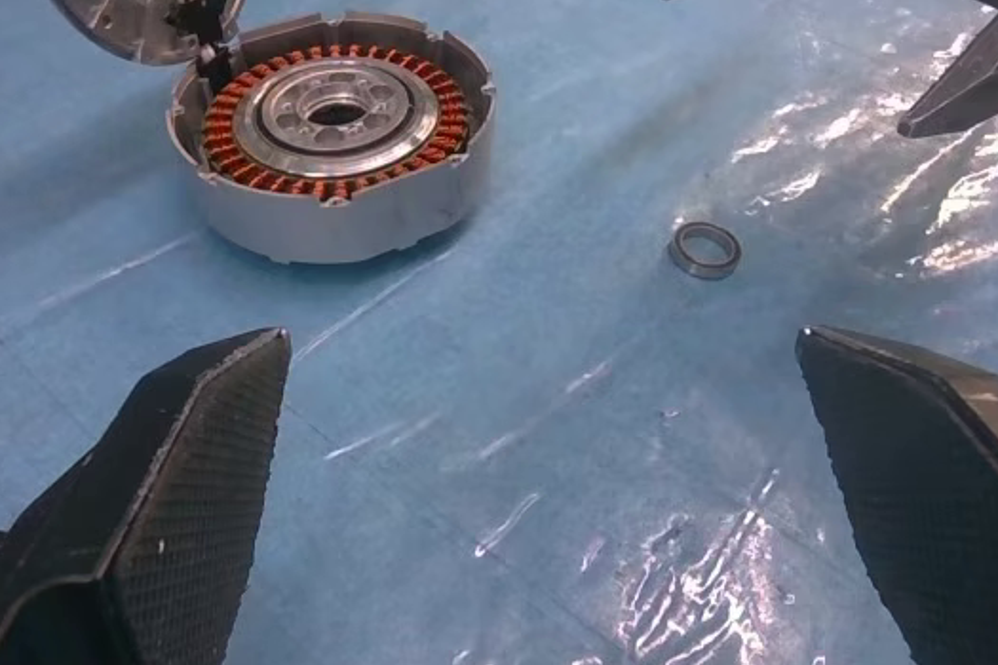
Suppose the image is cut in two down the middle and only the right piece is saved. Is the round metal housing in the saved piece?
no

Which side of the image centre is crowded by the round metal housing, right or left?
left

